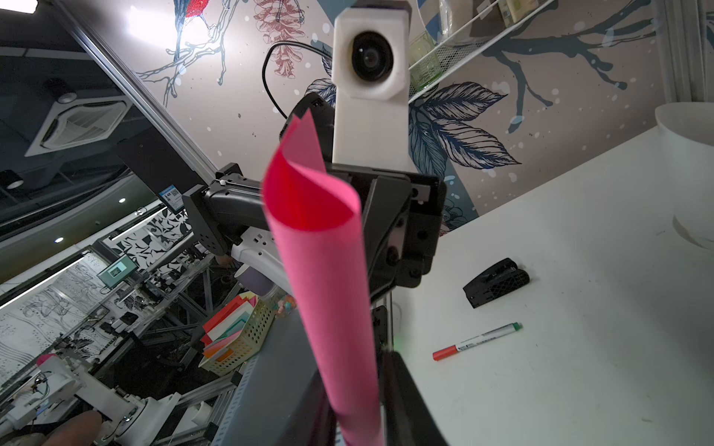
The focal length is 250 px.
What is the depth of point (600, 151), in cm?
61.4
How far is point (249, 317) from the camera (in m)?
0.78
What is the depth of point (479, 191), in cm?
68.8
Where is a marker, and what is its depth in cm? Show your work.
Location: (511, 327)
Edges: (433, 357), (519, 324)
Span in pixels = √((519 − 433)² + (357 − 324)²) = 92 px
Actual span ≈ 14.4 cm
Distance from the camera = focal length × actual span / span in pixels = 250 × 14.4 / 92 = 39.1 cm
